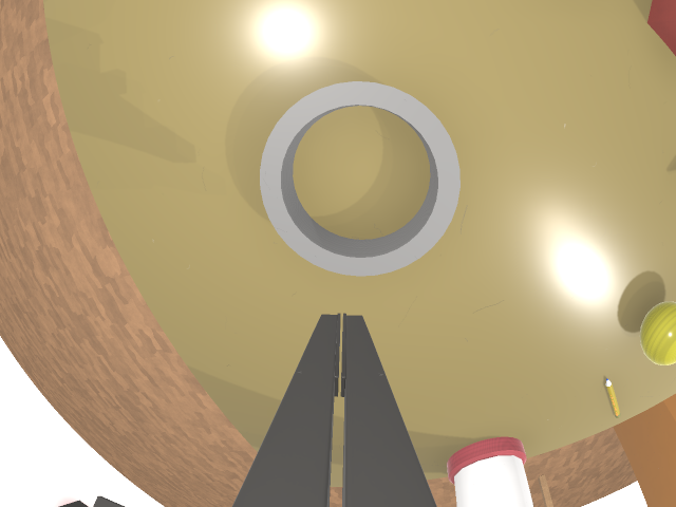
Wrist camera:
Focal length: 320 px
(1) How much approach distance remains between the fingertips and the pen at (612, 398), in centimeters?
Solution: Approx. 4.9 cm.
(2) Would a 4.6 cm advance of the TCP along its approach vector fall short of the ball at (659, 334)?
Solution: No.
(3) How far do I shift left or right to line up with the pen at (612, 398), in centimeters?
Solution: Right by 28.3 cm.
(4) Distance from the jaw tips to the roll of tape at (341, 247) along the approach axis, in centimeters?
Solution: Approx. 6.7 cm.
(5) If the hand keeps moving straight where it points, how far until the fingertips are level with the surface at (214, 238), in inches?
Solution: Approx. 3.5 in.
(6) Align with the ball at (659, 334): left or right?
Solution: Right.
